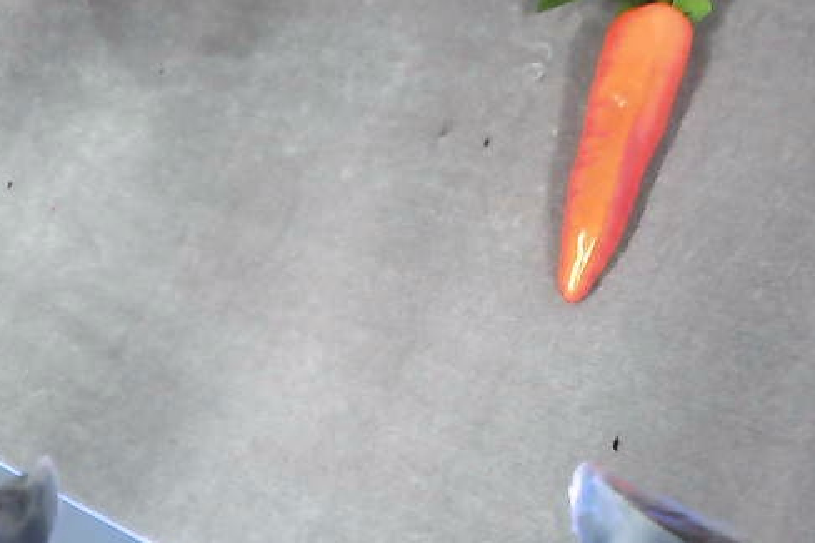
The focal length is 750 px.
how far forward along the tool axis is the smooth orange-red tapered toy carrot at pixel (620, 140) relative to the finger tips
Answer in millimetres. Number only.
227
Sideways and up-down adjustment to point the claw at the smooth orange-red tapered toy carrot at pixel (620, 140) (millimetres)? Number only. Use signs: + is right and up.
(+133, +34)
